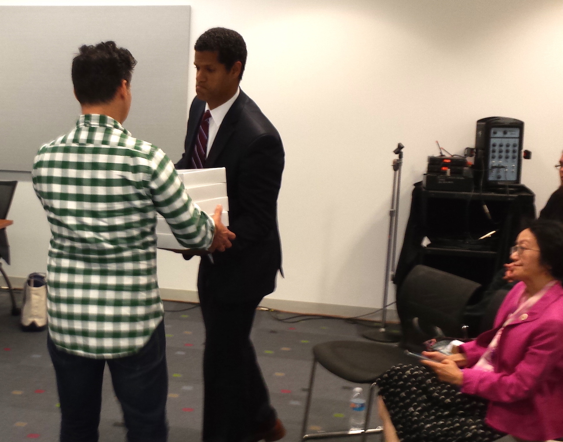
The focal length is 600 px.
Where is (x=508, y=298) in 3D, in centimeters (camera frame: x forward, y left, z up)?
(194, -74, -25)

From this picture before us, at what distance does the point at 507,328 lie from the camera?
176 cm

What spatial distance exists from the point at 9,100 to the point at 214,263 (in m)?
3.20

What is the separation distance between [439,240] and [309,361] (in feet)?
3.74

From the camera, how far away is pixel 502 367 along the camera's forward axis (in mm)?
1750

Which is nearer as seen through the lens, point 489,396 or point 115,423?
point 489,396

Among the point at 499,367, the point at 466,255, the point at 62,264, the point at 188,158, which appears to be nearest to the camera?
the point at 62,264

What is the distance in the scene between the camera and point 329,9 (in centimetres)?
409

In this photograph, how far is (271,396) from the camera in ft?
9.80

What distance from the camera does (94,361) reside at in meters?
1.56

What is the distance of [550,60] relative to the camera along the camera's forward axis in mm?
3961

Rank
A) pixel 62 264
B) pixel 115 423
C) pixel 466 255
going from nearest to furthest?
pixel 62 264
pixel 115 423
pixel 466 255

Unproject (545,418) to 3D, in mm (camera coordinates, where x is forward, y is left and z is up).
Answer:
(1631, -721, -541)

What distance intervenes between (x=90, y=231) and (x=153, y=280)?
8.8 inches

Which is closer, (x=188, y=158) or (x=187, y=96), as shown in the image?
(x=188, y=158)

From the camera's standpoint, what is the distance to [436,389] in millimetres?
1830

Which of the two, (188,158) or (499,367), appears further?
(188,158)

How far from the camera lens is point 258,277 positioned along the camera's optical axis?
6.64 ft

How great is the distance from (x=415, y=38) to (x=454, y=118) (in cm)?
61

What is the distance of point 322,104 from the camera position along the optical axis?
4184mm

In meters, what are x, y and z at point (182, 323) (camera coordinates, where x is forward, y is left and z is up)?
(4.04, 0.67, -0.69)

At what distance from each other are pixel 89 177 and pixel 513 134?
3006mm

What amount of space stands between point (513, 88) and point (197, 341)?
267 centimetres
